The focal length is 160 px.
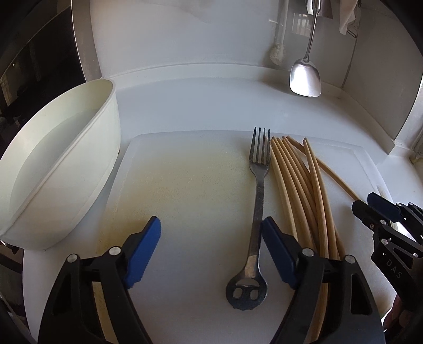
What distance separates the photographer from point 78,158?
0.095 m

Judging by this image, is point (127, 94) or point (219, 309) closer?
point (219, 309)

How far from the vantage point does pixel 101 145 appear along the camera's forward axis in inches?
4.83

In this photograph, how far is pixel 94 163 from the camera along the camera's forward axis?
0.117 m

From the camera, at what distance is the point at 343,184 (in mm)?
146

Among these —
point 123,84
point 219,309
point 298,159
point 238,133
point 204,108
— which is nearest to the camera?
point 219,309

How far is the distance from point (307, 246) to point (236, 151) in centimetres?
12.0

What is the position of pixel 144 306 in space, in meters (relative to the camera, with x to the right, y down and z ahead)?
(-0.049, 0.094, 0.081)

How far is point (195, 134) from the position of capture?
0.190 meters

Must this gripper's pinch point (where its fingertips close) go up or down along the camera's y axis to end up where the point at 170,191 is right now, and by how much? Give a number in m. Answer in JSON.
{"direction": "up", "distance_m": 0.021}

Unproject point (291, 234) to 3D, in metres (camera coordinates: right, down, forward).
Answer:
(0.064, 0.046, 0.113)

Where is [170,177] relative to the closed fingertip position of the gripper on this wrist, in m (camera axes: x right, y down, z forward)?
(-0.038, -0.035, 0.021)

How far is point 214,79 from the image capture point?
1.118 ft

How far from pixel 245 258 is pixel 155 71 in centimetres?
42.0

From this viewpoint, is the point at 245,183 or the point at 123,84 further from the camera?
the point at 123,84

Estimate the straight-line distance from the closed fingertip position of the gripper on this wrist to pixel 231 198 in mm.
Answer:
25

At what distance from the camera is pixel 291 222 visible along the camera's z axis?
0.388ft

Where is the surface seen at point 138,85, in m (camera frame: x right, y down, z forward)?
(-0.185, -0.231, 0.335)

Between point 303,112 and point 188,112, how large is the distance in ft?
0.726

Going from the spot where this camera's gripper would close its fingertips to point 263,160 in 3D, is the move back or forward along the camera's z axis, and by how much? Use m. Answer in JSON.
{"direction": "forward", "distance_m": 0.030}

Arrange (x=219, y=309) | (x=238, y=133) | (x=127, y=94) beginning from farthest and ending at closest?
(x=127, y=94), (x=238, y=133), (x=219, y=309)

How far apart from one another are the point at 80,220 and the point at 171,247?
0.108m

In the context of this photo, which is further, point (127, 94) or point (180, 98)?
point (127, 94)

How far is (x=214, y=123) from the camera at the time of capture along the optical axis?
219 mm

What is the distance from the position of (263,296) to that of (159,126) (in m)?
0.228

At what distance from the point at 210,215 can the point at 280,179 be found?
0.242ft

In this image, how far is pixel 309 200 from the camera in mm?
128
